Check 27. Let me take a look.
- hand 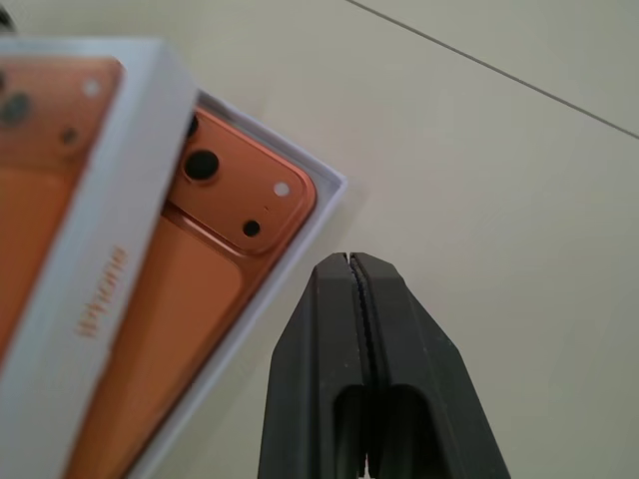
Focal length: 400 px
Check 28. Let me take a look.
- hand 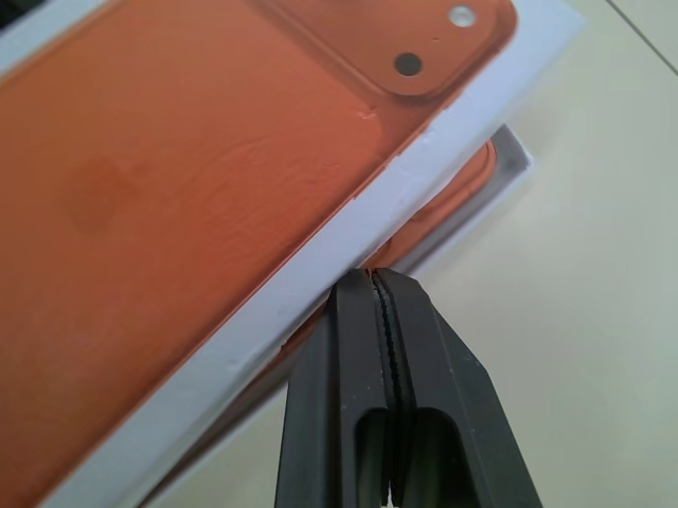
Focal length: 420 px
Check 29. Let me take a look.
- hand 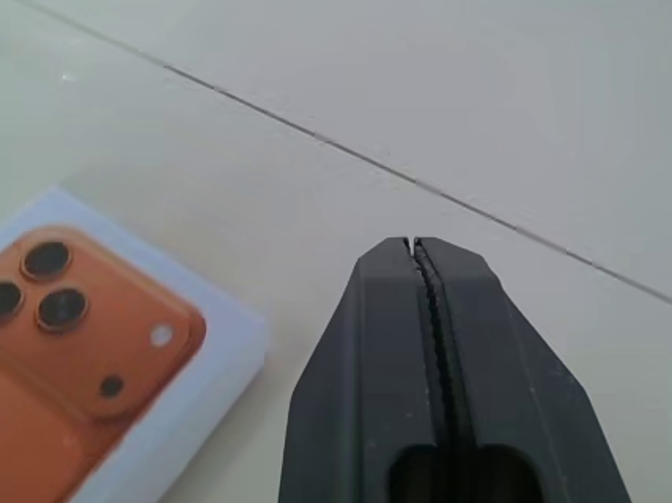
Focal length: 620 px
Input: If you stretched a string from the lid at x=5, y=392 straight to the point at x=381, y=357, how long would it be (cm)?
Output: about 14.2 cm
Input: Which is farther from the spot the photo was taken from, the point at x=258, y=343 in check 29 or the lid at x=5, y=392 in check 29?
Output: the point at x=258, y=343 in check 29
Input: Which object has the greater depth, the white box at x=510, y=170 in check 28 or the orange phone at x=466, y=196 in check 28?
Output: the white box
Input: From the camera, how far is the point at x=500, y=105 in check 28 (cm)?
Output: about 9.6 cm
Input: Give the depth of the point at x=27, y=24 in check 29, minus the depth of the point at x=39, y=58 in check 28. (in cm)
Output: 22.7 cm
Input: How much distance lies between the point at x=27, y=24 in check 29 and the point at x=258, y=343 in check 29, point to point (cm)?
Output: about 24.5 cm
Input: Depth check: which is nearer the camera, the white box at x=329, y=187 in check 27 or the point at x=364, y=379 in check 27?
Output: the point at x=364, y=379 in check 27
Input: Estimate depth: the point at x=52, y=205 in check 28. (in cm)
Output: about 9.2 cm
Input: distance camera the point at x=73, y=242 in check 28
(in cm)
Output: about 9.0 cm
